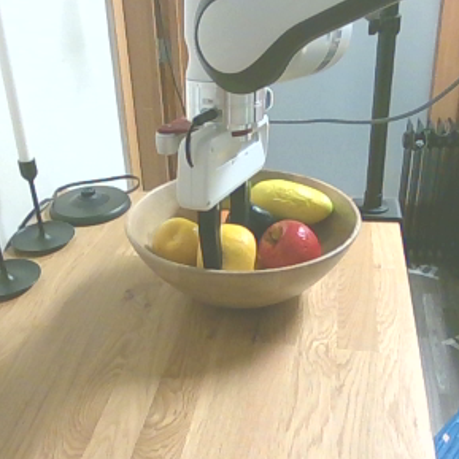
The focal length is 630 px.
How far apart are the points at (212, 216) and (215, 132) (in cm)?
9.5
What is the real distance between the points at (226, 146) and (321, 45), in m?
0.15
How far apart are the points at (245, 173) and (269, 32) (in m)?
0.25
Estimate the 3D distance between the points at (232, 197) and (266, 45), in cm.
28.8
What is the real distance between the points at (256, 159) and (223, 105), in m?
0.13
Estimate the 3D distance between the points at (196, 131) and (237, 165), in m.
0.10
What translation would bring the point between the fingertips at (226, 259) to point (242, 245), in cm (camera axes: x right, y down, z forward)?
2.2, -1.8, 2.9
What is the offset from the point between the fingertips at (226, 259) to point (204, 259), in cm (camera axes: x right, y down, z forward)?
-2.8, -0.1, -4.6
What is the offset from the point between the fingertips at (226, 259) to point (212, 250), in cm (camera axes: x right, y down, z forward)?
-2.0, -1.2, -5.8
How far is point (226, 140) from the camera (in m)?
0.67
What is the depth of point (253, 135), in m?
0.76
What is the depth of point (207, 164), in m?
0.63
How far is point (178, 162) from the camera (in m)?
0.64
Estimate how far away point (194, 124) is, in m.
0.63
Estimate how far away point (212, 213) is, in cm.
68.9
